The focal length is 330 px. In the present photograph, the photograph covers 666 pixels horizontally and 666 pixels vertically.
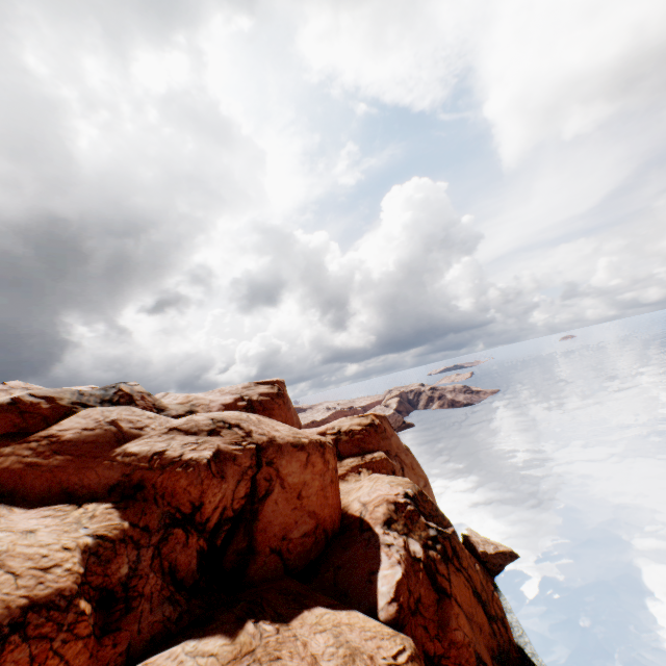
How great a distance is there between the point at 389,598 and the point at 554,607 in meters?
24.4

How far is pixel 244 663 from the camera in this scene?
45.4 feet

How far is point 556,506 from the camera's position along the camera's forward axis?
49.0 metres

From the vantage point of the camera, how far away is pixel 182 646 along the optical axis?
14125mm

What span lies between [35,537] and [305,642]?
514 inches

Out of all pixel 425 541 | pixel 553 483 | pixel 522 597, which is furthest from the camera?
pixel 553 483

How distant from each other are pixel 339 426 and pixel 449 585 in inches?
1078

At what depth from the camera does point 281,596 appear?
60.5 feet

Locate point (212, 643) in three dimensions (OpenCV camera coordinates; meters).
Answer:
(-5.17, 13.35, 14.31)

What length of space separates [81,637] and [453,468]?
239 feet

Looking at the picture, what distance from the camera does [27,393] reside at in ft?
78.2

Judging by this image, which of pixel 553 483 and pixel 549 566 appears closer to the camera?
pixel 549 566

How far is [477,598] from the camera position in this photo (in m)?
25.8

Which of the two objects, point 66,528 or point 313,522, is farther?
point 313,522

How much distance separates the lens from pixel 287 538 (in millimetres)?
24578

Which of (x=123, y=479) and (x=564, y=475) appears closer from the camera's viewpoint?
(x=123, y=479)

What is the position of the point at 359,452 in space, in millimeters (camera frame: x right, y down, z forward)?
(3661, 16437, 45938)

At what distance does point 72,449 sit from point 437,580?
1016 inches

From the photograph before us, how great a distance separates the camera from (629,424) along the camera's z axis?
7269cm

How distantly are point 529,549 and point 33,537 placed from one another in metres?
49.4

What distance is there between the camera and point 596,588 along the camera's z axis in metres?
33.2

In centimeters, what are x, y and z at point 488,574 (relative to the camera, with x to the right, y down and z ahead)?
(1780, 2768, 3809)

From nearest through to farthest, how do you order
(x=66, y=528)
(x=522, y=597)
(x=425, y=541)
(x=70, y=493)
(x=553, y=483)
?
(x=66, y=528) → (x=70, y=493) → (x=425, y=541) → (x=522, y=597) → (x=553, y=483)
